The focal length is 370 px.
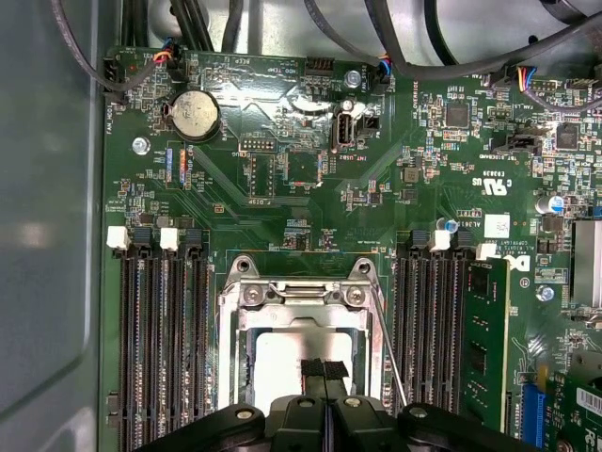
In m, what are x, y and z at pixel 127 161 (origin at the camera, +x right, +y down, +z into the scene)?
(-0.077, -0.031, 0.164)

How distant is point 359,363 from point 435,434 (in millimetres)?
73

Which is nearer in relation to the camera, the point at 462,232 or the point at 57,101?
the point at 57,101

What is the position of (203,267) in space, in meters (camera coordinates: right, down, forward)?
(-0.043, 0.017, 0.166)

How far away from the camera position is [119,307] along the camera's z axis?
6.38 inches

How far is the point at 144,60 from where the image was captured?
0.164 meters

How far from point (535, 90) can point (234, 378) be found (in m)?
0.201

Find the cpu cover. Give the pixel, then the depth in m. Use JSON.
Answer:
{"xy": [301, 323], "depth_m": 0.166}

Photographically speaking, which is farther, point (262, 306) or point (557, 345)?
point (557, 345)

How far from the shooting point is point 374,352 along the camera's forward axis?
0.175 m

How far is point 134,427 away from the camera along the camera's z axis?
16.5 cm

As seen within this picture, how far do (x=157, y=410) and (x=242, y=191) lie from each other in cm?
10.5

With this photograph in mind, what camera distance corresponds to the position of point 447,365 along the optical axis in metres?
0.176

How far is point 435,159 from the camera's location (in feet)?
0.584

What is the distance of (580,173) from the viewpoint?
0.608 ft

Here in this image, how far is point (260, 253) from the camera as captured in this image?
0.559 ft

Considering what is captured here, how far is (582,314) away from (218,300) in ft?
0.594
